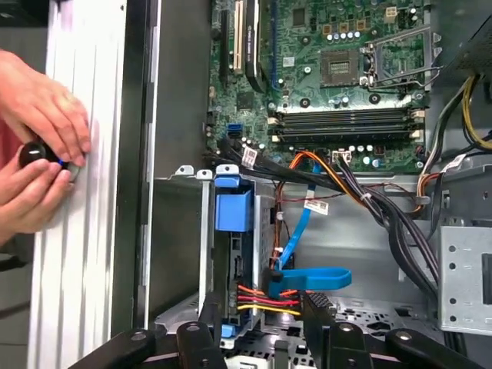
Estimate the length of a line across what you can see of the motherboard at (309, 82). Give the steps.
Real size ≈ 24.7 cm
Edges: (210, 78), (427, 88)
Size in the image = √((427 - 210)² + (88 - 78)²) = 217 px
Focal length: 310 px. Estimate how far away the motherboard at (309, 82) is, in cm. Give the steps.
Distance = focal length · real size / size in the image = 310 · 24.7 / 217 = 35.3 cm
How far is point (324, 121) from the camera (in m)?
0.336
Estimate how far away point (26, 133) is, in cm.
43.0
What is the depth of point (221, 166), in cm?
22.4
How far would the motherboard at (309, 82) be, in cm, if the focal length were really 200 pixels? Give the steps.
Distance = focal length · real size / size in the image = 200 · 24.7 / 217 = 22.8 cm
